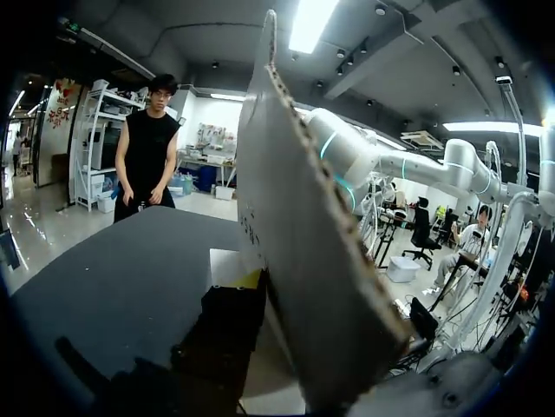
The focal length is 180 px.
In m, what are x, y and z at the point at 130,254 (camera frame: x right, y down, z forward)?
(-0.351, 0.121, 0.314)

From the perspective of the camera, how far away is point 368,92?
11.561ft

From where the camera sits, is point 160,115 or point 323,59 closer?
point 160,115

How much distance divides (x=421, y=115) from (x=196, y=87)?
602.2 centimetres

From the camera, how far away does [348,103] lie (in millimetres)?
4131

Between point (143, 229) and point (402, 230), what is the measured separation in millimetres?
5897

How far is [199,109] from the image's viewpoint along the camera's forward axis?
4.28 metres

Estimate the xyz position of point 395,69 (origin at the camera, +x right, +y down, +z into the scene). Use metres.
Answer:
(2.130, -2.455, 2.131)

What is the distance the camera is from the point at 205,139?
4.44 meters

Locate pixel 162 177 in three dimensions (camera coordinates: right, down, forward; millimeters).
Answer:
(-804, -181, 1073)

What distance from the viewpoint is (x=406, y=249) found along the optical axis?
3018mm

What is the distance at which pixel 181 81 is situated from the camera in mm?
3522

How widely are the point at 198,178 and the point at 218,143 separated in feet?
3.58

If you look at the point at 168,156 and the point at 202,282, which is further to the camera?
the point at 168,156

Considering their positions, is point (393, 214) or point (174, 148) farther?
point (393, 214)

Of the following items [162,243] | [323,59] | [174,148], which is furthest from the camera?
[323,59]

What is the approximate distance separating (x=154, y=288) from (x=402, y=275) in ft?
7.84

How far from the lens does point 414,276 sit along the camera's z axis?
1.92 meters

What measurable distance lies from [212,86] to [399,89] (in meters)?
4.51

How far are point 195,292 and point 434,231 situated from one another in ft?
23.08

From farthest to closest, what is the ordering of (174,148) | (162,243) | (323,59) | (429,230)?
(323,59)
(429,230)
(174,148)
(162,243)

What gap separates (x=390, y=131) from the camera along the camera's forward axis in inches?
170.94

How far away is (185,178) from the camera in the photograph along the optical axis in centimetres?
338.5
